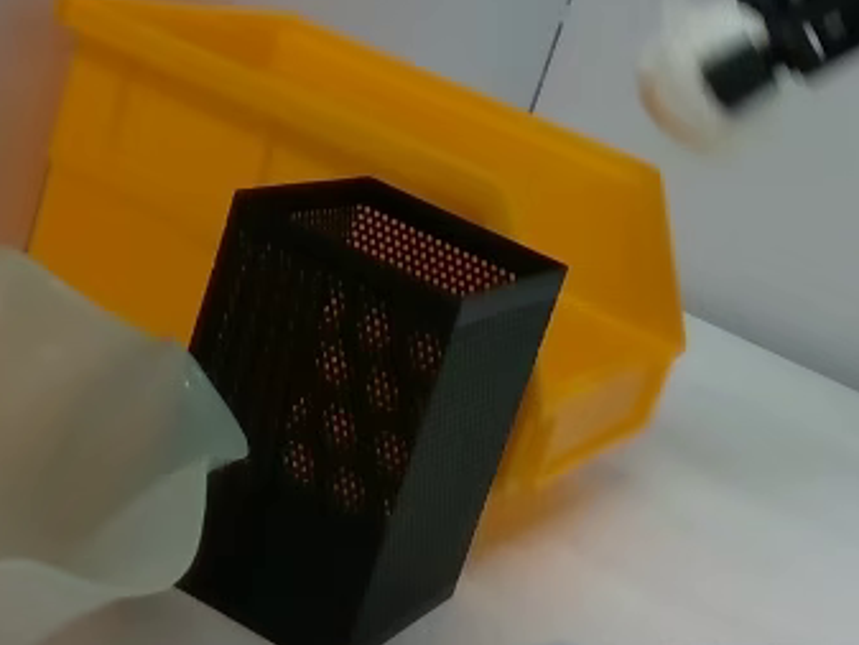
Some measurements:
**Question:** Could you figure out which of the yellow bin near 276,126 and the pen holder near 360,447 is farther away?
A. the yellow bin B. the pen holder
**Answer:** A

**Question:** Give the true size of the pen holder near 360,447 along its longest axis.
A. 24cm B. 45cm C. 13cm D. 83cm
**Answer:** C

